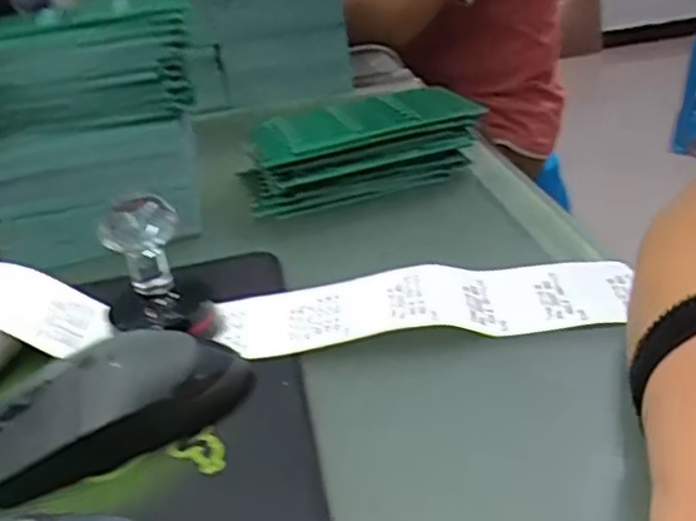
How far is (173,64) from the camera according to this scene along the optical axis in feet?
1.395

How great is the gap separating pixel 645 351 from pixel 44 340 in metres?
0.268

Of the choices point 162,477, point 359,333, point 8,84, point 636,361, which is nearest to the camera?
point 636,361

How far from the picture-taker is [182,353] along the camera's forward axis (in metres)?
0.303

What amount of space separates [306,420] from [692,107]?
88.81 inches

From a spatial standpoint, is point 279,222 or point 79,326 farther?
point 279,222

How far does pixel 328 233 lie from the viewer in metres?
0.483

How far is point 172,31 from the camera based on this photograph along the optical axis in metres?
0.420

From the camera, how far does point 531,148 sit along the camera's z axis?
107.7 centimetres

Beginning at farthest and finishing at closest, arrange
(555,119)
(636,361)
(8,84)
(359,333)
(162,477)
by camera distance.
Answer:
(555,119)
(8,84)
(359,333)
(162,477)
(636,361)

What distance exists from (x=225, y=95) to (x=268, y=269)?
1.194 feet

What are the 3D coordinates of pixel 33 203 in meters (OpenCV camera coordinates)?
(-0.196, -0.035, 0.447)

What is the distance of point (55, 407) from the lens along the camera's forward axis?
282 mm

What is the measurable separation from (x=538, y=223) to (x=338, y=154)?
139 mm

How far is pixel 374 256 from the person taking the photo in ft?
1.587

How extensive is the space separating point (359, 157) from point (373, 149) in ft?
0.036

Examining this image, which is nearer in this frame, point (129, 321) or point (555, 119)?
point (129, 321)

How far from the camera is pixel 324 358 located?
335mm

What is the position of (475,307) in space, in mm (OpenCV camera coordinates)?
(62, 23, 352)

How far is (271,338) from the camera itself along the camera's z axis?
0.351 metres

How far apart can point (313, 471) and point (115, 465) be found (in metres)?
0.080

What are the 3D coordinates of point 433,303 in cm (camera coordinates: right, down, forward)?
(4.1, 2.1, 34.5)

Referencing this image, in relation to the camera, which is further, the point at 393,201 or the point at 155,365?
the point at 393,201
